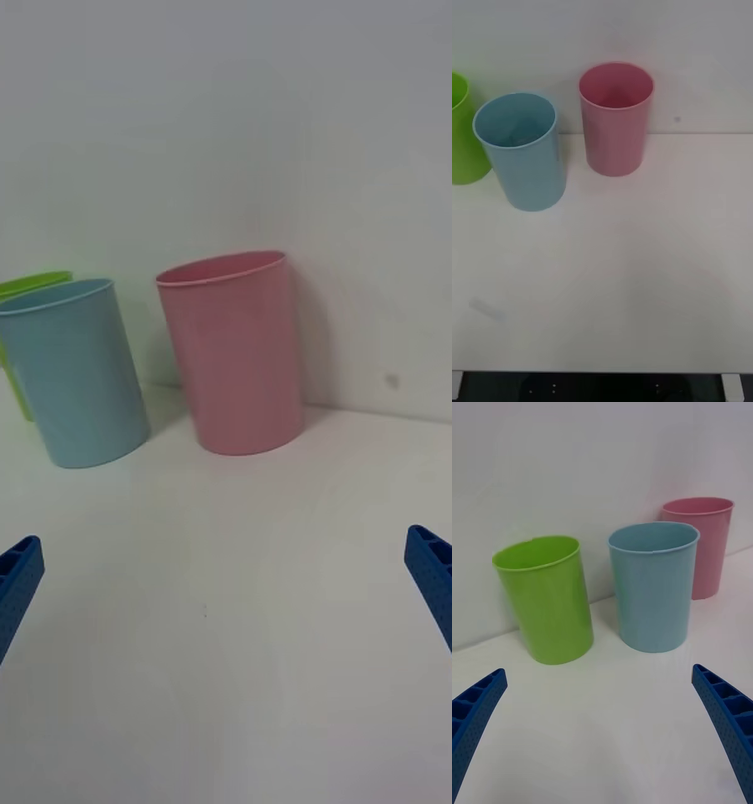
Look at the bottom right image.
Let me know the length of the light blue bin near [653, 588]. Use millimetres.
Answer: 269 mm.
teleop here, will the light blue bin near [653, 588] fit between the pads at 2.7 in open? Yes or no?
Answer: No.
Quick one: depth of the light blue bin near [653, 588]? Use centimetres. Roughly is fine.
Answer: 42 cm.
